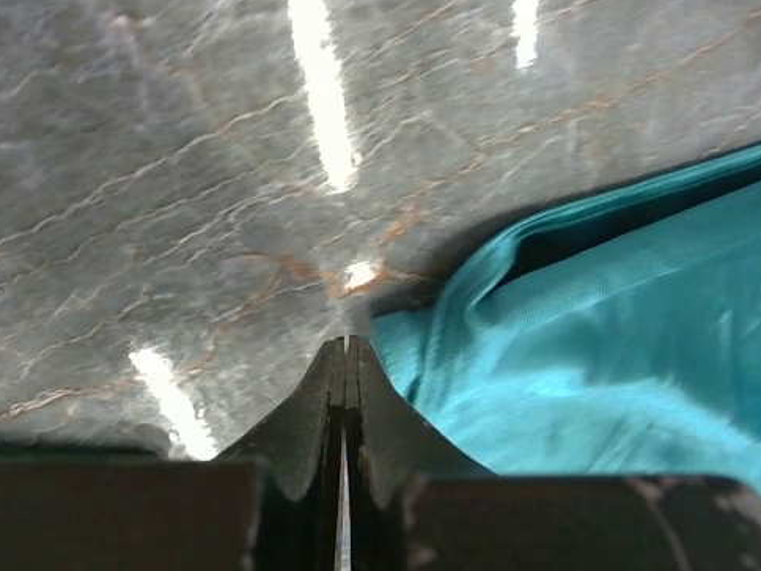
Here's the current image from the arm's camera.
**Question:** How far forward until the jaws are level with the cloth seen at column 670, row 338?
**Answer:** About 4.1 cm, forward only.

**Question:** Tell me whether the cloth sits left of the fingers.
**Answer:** no

